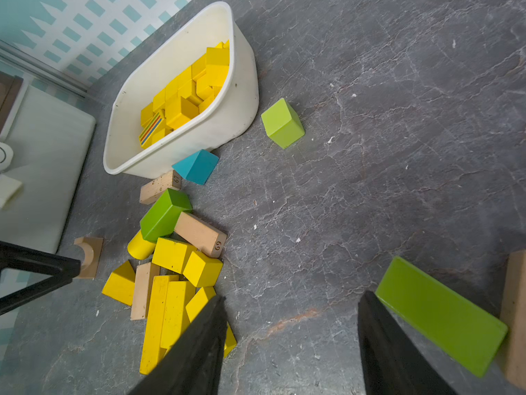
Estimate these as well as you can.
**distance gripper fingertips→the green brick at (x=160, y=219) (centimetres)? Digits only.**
24.7

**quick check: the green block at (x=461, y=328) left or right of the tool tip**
right

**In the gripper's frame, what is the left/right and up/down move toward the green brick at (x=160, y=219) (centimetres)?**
16.0 to the left; 7.9 down

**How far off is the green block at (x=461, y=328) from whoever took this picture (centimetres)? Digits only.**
12.3

